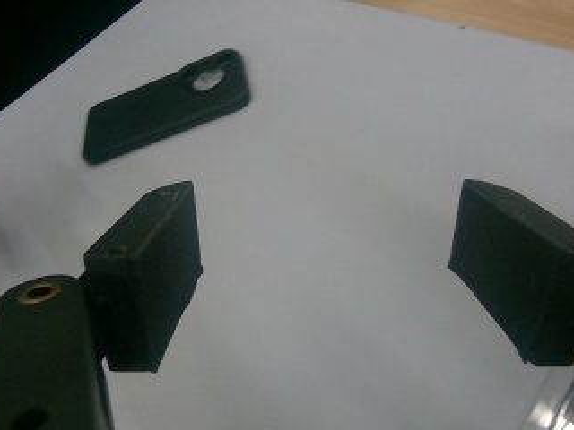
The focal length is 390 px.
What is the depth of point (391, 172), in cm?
26.0
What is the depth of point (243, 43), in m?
0.390
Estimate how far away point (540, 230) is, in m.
0.076
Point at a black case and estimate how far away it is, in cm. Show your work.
Pixel: (164, 101)
Edges: (84, 136), (245, 74)
Size in the image = √((245 − 84)² + (136 − 74)²) = 173 px
Real size ≈ 16.3 cm
Depth = focal length × real size ÷ size in the image = 390 × 16.3 ÷ 173 = 36.7 cm
